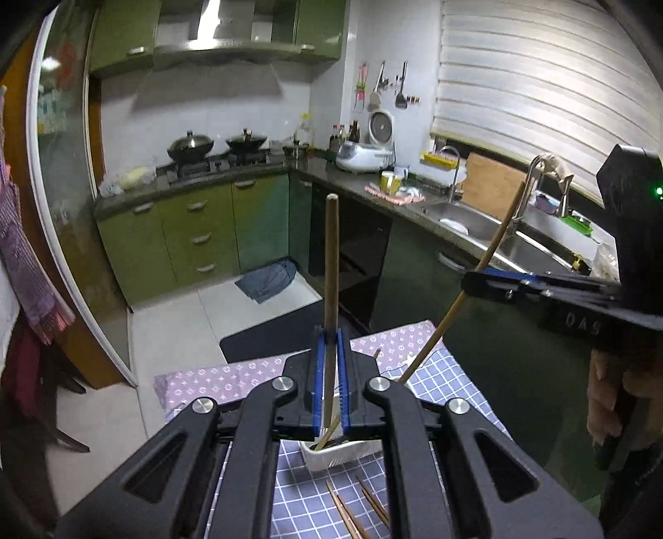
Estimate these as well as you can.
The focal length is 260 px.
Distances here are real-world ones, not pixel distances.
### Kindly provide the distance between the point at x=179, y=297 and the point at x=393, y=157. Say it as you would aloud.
one hundred seventy-five centimetres

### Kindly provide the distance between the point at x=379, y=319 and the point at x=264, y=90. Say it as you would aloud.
one hundred eighty-nine centimetres

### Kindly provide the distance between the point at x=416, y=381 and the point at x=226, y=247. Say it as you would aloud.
one hundred fifty centimetres

